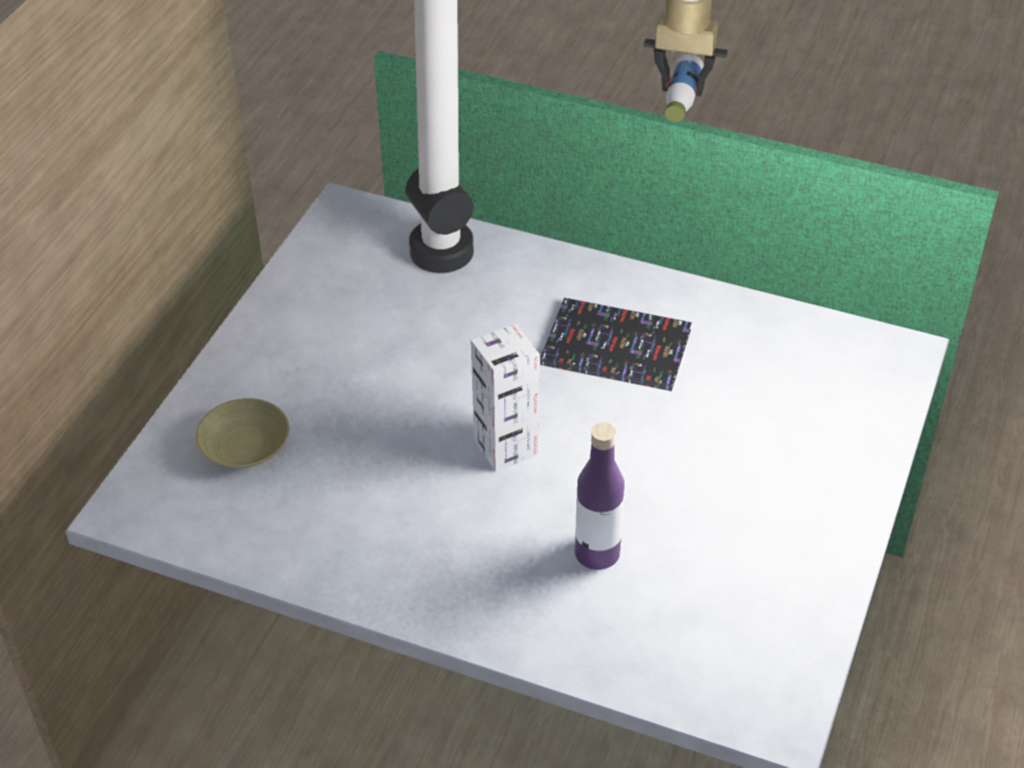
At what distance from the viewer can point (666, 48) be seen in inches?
98.65

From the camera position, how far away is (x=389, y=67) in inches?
108.62

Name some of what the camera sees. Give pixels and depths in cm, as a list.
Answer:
- bowl [242, 432]: 229.5 cm
- bottle [683, 87]: 254.4 cm

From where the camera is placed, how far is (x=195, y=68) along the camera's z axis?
2497 mm

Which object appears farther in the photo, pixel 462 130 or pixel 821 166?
pixel 462 130

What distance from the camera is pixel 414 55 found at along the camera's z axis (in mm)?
4264

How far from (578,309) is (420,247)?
26.7cm

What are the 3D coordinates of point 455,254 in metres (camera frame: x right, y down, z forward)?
(-0.086, -0.197, 2.510)

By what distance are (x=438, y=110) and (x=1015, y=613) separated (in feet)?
4.813

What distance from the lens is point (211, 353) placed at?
7.910 ft

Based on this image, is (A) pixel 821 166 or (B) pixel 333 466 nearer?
(B) pixel 333 466

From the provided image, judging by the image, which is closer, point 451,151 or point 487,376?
point 487,376

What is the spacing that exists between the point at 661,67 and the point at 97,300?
921mm

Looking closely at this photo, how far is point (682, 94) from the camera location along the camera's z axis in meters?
2.538

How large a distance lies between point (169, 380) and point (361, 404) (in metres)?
0.492

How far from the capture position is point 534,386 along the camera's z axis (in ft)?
7.108

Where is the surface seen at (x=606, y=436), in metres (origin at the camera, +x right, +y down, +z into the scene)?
(0.113, 0.063, 1.977)

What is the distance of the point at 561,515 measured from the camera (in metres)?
2.192
